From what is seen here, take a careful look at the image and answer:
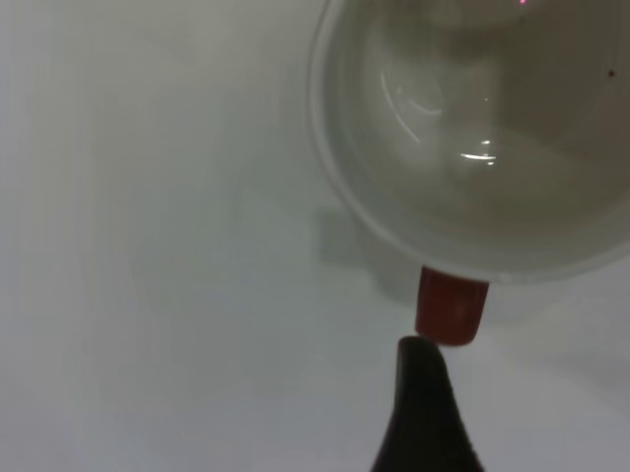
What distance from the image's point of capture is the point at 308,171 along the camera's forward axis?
24.6 cm

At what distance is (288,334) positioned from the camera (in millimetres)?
278

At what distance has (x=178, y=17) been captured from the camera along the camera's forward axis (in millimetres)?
235

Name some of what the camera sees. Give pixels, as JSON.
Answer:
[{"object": "handle", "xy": [452, 308]}]

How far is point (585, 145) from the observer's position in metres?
0.218

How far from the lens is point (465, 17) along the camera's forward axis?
0.211 m

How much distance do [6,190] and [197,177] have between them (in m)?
0.098

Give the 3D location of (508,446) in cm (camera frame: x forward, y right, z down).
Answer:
(27.4, 8.4, 9.2)

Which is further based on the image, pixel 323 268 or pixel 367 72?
pixel 323 268

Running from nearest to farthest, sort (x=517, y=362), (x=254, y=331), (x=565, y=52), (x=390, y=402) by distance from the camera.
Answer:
(x=390, y=402) → (x=565, y=52) → (x=517, y=362) → (x=254, y=331)

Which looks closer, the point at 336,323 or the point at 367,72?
the point at 367,72

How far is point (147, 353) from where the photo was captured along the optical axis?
0.996 ft

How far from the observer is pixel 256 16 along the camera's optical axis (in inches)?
8.98

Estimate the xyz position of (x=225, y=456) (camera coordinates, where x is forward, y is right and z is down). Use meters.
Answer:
(0.318, -0.050, 0.112)

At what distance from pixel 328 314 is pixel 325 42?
11.5cm

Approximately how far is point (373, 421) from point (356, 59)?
16.2cm

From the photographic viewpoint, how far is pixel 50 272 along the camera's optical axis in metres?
0.299

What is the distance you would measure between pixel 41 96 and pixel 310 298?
0.476 feet
